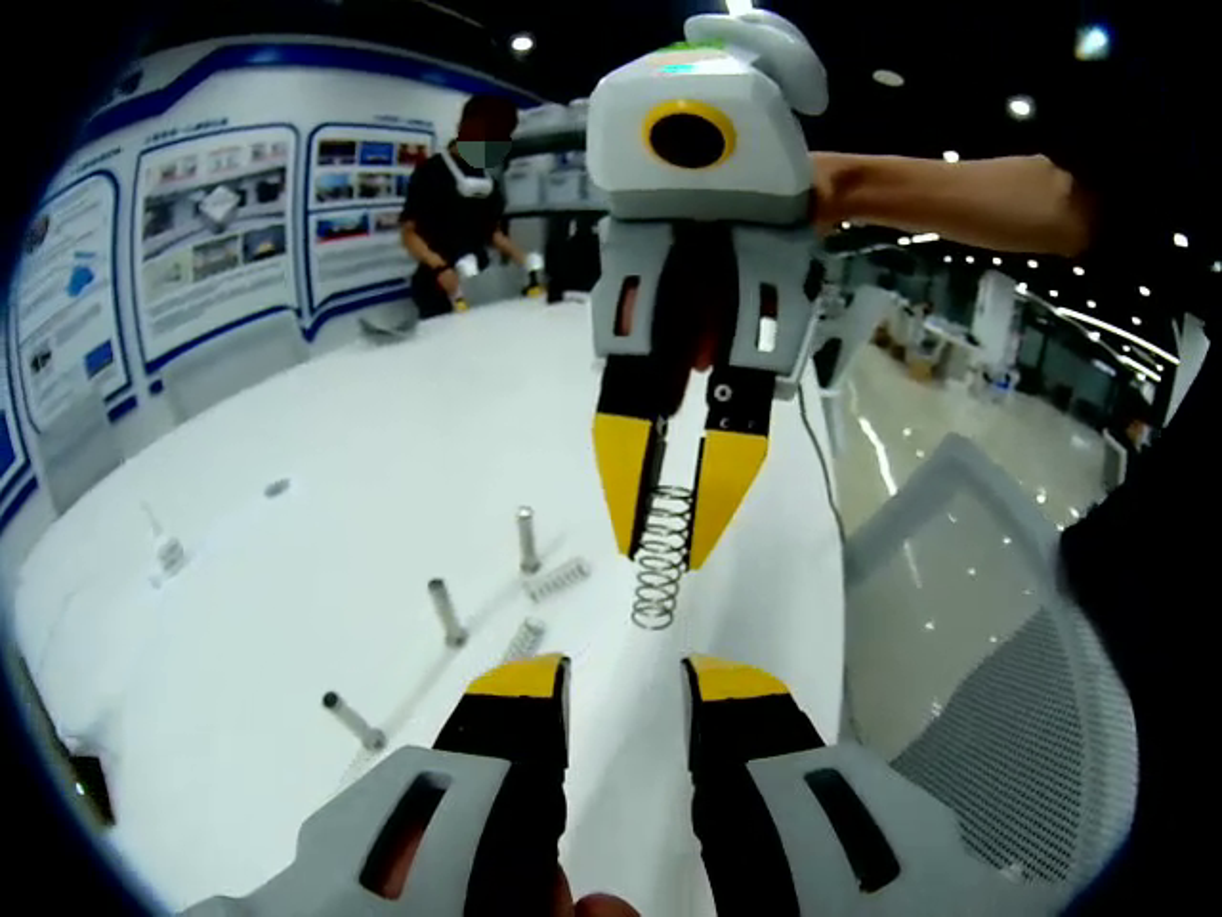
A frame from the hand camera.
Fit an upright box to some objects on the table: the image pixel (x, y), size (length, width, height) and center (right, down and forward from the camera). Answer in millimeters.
1. metal cylinder: [371, 738], [15, 9, 57], [-136, 143, 149] mm
2. metal cylinder: [455, 635], [12, 10, 57], [-102, 100, 227] mm

